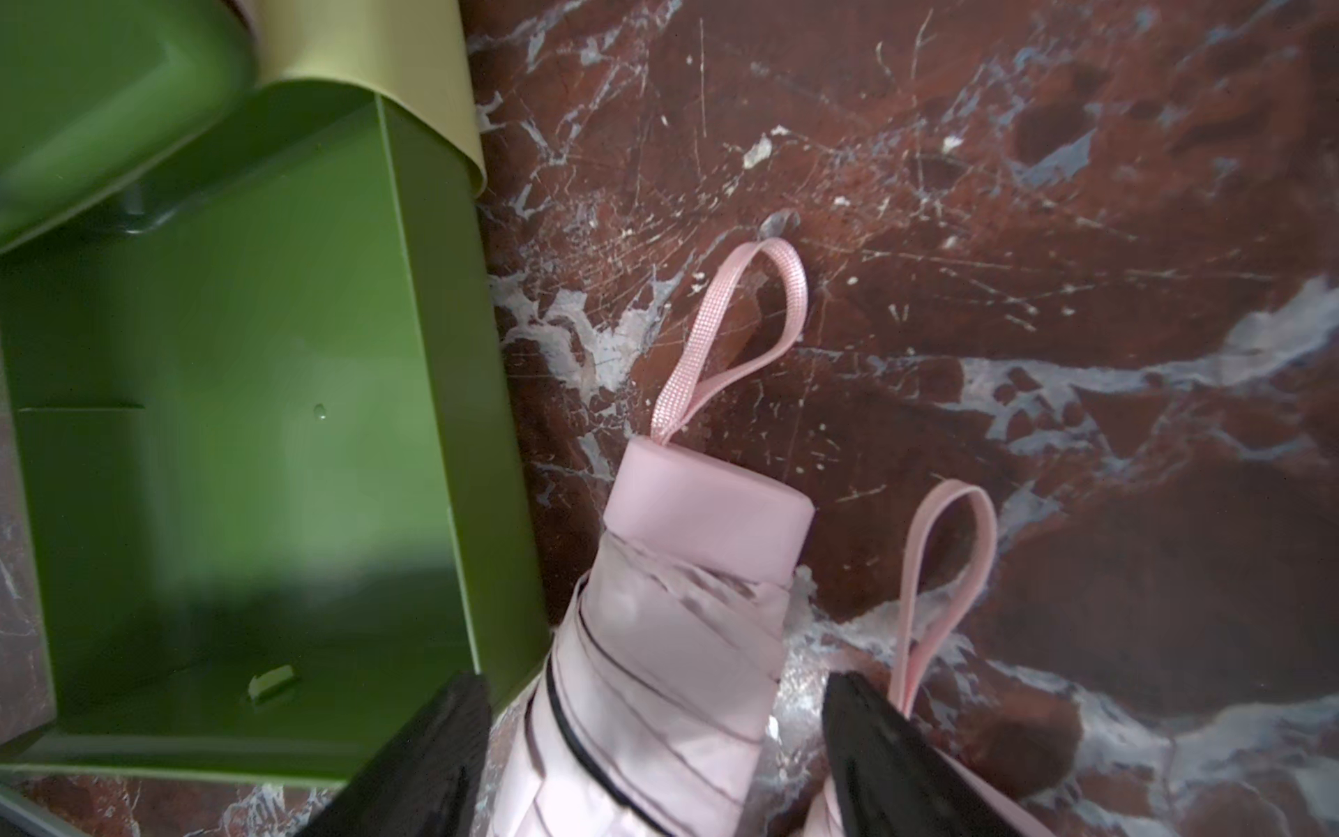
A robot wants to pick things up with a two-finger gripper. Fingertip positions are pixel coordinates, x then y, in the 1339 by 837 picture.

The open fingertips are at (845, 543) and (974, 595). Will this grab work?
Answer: Yes

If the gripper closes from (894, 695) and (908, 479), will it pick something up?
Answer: No

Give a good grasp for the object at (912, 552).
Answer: [[852, 572], [955, 602]]

